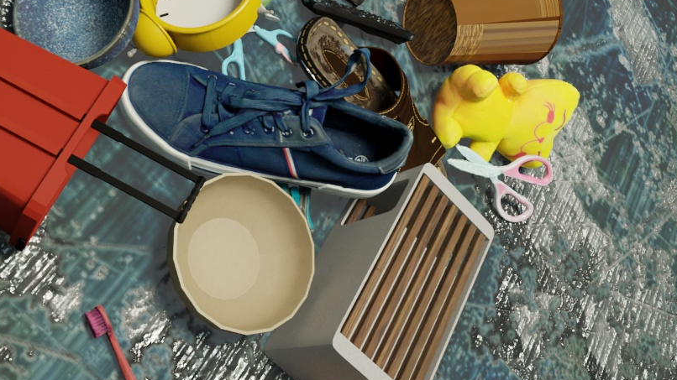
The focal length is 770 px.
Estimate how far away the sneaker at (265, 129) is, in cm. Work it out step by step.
Edges: (120, 97), (410, 149)
Real span across the line of sight ≈ 28.2 cm
Span in the image = √((410 − 120)² + (149 − 97)²) = 295 px
Distance from the camera = focal length × real span ÷ span in the image = 770 × 28.2 ÷ 295 = 73.6 cm
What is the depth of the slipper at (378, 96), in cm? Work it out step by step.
Edges: (300, 30), (445, 172)
Real span across the line of sight ≈ 23.1 cm
Span in the image = √((445 − 300)² + (172 − 30)²) = 203 px
Distance from the camera = focal length × real span ÷ span in the image = 770 × 23.1 ÷ 203 = 87.6 cm
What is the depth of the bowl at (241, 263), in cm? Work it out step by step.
Edges: (240, 173), (241, 335)
Real span across the line of sight ≈ 15.5 cm
Span in the image = √((241 − 240)² + (335 − 173)²) = 162 px
Distance from the camera = focal length × real span ÷ span in the image = 770 × 15.5 ÷ 162 = 73.7 cm
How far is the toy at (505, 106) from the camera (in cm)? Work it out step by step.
Edges: (435, 98), (569, 121)
Real span across the line of sight ≈ 17.4 cm
Span in the image = √((569 − 435)² + (121 − 98)²) = 136 px
Distance from the camera = focal length × real span ÷ span in the image = 770 × 17.4 ÷ 136 = 98.5 cm
